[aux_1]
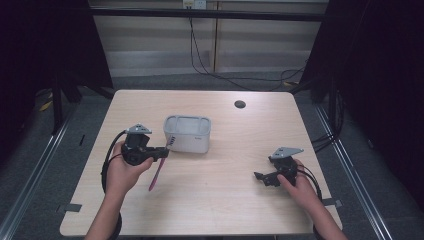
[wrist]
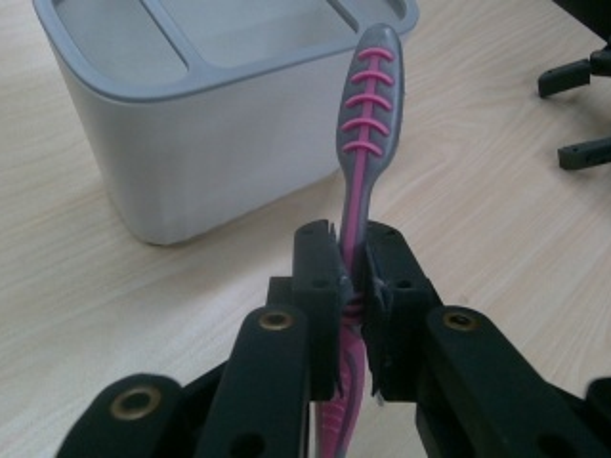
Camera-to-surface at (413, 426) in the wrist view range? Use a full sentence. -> The estimated depth of the surface at (413, 426) in the wrist view from the camera is 20.9 cm.
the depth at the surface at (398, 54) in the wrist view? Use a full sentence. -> The camera depth at the surface at (398, 54) in the wrist view is 9.5 cm.
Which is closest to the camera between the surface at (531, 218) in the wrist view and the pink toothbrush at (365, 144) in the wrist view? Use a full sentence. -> From the camera's viewpoint, the closer of the surface at (531, 218) in the wrist view and the pink toothbrush at (365, 144) in the wrist view is the pink toothbrush at (365, 144) in the wrist view.
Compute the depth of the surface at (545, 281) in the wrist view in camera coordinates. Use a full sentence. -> The camera depth at the surface at (545, 281) in the wrist view is 27.3 cm.
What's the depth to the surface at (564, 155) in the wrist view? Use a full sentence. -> The camera sees the surface at (564, 155) in the wrist view at a depth of 31.8 cm.
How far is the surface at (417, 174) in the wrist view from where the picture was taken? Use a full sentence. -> Along the camera's viewing axis, the surface at (417, 174) in the wrist view is 29.4 cm out.
